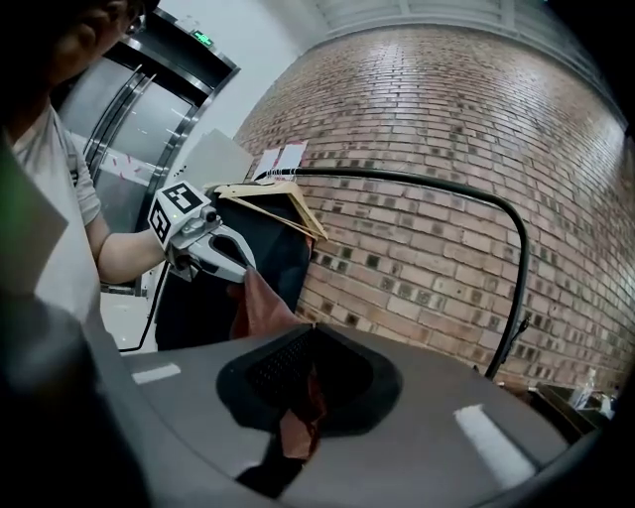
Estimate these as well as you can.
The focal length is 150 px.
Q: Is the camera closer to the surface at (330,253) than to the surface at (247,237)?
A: Nope.
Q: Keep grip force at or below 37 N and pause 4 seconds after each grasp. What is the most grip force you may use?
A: I may use at most 37 N of grip force.
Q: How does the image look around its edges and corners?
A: Dark and blurry.
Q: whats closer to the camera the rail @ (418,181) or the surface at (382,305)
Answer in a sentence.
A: The rail @ (418,181) is closer.
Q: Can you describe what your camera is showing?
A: A person in a light short-sleeved top holds a gripper with a black-and-white marker near a reddish-brown cloth, with a wooden hanger, a curved black rail and a brick wall behind.
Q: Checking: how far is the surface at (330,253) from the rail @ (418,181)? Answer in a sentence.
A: It's about 42.7 centimeters.
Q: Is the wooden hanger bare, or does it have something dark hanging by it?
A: Something dark is hanging by it.
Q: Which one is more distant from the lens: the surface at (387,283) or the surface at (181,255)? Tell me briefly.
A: Farther: the surface at (387,283)
